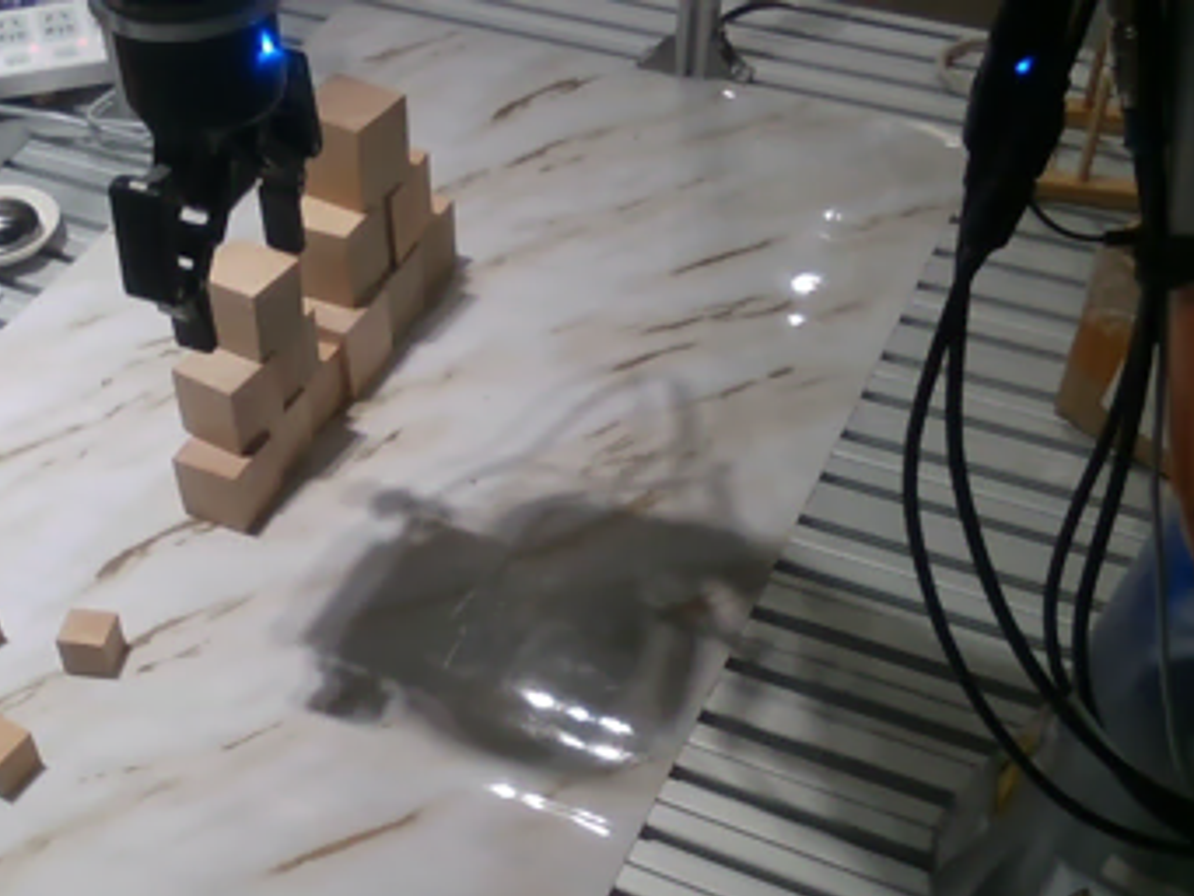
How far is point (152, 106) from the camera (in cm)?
73.0
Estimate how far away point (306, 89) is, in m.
0.814
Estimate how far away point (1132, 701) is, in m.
0.676
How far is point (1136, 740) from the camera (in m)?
0.672
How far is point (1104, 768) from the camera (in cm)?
68.4
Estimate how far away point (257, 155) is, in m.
0.792
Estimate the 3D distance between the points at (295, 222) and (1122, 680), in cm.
46.8
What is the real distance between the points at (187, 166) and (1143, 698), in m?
0.484
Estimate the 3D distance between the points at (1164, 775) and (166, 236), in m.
0.496
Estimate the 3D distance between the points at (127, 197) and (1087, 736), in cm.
48.7
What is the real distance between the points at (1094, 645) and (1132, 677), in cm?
2.4
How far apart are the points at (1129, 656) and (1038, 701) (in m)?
0.052
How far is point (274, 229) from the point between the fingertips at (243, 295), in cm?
4.5
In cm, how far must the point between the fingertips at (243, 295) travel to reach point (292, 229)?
4.6
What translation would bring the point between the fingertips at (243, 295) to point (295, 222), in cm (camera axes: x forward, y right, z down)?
0.6, 2.7, -4.0
